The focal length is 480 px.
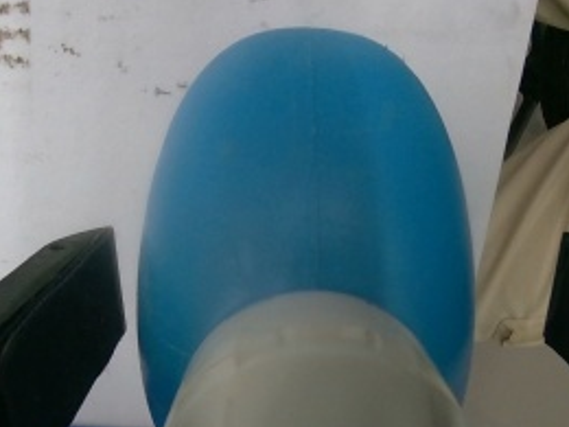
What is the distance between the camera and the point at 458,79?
8.51 inches

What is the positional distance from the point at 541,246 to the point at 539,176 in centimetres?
5.8

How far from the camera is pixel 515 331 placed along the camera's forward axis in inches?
14.78

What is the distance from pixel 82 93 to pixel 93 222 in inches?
2.42

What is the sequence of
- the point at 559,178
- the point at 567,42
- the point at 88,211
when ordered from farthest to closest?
the point at 567,42, the point at 559,178, the point at 88,211

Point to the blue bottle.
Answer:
[309,206]

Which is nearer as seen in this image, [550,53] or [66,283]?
[66,283]

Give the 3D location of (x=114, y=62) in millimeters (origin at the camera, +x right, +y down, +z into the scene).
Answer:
(-77, -68, 215)

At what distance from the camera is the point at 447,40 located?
0.696ft

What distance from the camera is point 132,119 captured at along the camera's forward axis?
221mm

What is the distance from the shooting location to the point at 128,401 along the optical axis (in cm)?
25.4

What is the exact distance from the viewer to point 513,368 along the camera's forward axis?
0.957 m

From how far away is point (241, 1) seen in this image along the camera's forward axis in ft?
0.684

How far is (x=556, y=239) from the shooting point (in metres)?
0.357

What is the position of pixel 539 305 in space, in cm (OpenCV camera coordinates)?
(19.6, 7.1, 36.3)

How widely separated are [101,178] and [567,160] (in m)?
0.344

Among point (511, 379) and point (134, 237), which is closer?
point (134, 237)

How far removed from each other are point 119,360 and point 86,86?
0.139 metres
